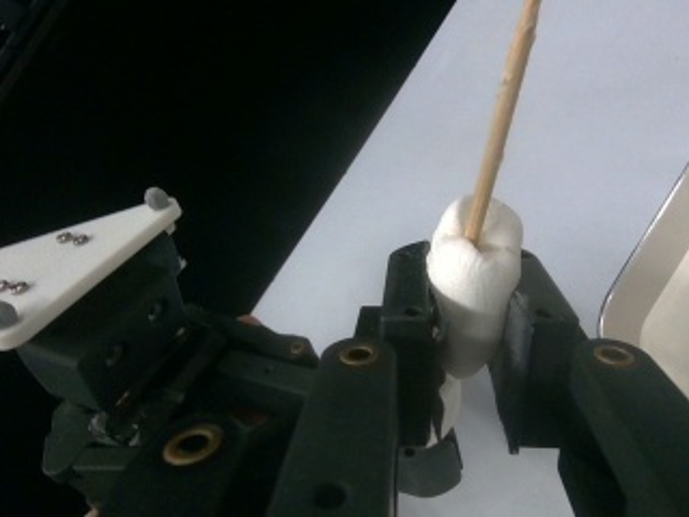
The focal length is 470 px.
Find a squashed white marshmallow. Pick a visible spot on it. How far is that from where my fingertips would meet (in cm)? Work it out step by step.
Where the fingertips would meet: at (449, 285), depth: about 11.2 cm
Squashed white marshmallow: at (474, 274), depth: about 8.8 cm
Forward = object depth - fingertip depth = 8.8 - 11.2 = -2.4 cm
Right of the fingertips: about 0.3 cm
Down from the fingertips: about -0.3 cm
Distance = sqrt(forward^2 + right^2 + down^2) = sqrt((-2.4)^2 + 0.3^2 + (-0.3)^2) = 2.4 cm
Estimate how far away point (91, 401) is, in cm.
13.8
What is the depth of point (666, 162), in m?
0.209
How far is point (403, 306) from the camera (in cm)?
8.3
